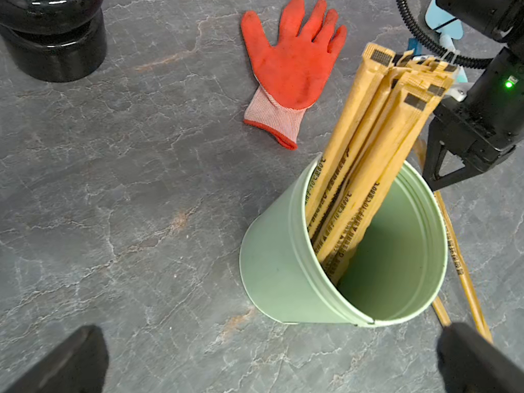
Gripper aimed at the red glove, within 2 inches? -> Yes.
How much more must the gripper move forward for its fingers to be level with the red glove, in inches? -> 14.5 inches or so.
